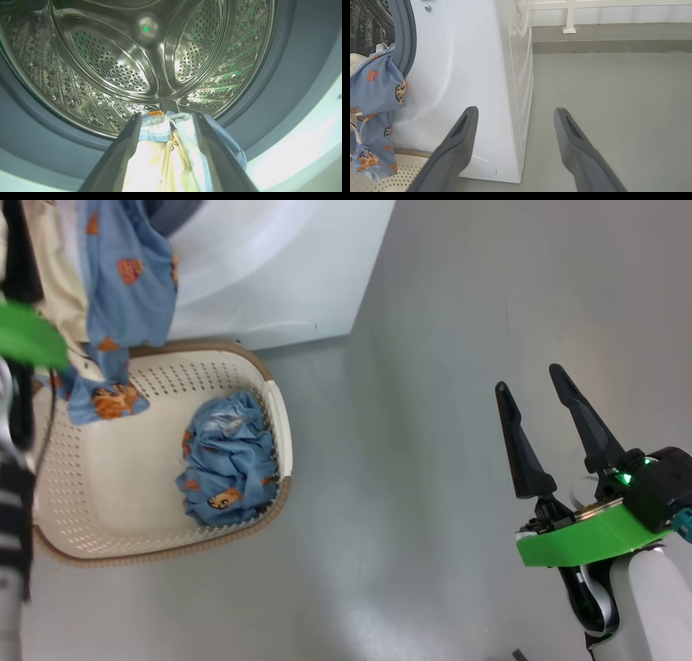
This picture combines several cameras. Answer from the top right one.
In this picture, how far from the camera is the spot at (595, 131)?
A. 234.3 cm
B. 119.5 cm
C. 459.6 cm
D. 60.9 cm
D
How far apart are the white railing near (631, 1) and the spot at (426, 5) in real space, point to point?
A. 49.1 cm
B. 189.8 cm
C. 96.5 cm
C
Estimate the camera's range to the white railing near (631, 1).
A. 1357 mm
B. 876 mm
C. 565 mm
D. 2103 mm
B
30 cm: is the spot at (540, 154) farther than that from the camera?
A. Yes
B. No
A
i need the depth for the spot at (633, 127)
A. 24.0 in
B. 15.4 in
A
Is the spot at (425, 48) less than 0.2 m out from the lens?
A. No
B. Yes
A
